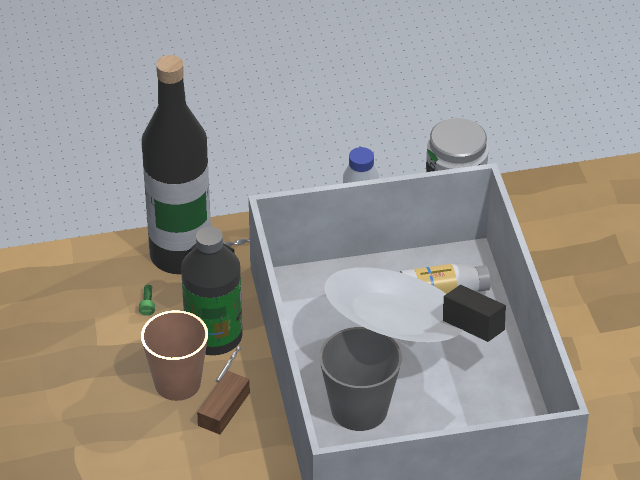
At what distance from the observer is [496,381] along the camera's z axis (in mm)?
2583

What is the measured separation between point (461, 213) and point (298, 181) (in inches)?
50.45

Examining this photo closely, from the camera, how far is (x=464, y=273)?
2.65 metres

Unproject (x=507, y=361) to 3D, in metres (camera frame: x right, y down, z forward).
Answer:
(0.218, 0.141, 2.605)

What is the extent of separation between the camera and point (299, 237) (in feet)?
8.81

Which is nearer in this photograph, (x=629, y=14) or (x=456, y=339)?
(x=456, y=339)

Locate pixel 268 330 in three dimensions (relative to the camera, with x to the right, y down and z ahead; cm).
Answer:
(-6.0, 10.5, 261.3)

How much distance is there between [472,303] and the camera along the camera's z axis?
2516 mm

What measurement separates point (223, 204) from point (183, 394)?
1.39 metres

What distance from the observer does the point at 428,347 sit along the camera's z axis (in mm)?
2620

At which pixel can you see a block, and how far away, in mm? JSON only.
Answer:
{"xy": [474, 313], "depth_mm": 2508}

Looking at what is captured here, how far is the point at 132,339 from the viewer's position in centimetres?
263.2

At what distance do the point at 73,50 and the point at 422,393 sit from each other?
183.4cm

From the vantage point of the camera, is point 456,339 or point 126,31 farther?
point 126,31

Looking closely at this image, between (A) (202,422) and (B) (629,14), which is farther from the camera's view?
(B) (629,14)

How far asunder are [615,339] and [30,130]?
1.71 metres

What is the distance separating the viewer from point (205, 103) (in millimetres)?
4120

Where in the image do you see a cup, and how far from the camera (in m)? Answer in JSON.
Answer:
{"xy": [175, 353], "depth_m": 2.586}

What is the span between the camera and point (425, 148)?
13.237 feet
